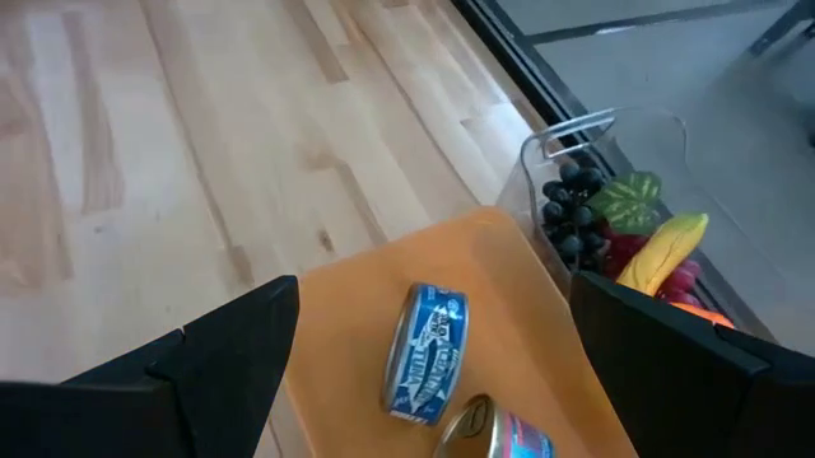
Would the gripper still be short of the blue tin at column 423, row 369 after advancing 200 mm in the direction it points?

No

What lateral offset separates the blue tin at column 423, row 369 from the gripper's fingertips? A rough figure will do.

Left: 1 mm

